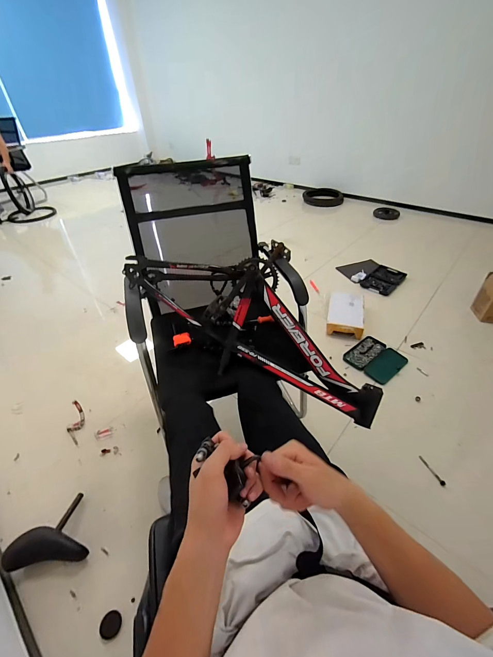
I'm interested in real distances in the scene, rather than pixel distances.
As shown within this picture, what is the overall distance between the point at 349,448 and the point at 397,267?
162.1 cm

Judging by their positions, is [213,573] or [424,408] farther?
[424,408]

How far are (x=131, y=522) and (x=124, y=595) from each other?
0.598ft

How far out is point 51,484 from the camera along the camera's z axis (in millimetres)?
1062

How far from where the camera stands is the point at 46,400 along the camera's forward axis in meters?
1.341

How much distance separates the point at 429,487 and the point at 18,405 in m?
1.753

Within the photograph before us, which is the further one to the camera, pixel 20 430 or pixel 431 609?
pixel 20 430

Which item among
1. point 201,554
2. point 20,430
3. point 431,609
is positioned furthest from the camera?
point 20,430

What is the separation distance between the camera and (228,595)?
37.7 cm

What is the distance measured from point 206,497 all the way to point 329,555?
9.07 inches

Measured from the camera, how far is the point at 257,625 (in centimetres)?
29.6

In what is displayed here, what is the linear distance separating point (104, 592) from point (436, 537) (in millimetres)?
1049

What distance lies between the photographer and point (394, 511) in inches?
40.13

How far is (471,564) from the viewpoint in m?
0.885

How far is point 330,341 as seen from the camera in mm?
1603

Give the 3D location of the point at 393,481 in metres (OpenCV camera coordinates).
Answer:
(0.535, 0.557, 1.047)

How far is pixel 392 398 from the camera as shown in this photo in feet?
4.181

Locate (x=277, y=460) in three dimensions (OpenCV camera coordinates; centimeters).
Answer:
(3.6, 15.1, 33.0)

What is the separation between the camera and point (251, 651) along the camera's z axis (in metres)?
0.276

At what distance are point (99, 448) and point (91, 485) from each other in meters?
0.141

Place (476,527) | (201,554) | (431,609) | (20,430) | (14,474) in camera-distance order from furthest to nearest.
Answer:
(20,430)
(14,474)
(476,527)
(431,609)
(201,554)

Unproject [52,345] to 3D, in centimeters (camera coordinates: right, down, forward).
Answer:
(-115.3, 10.3, 171.2)
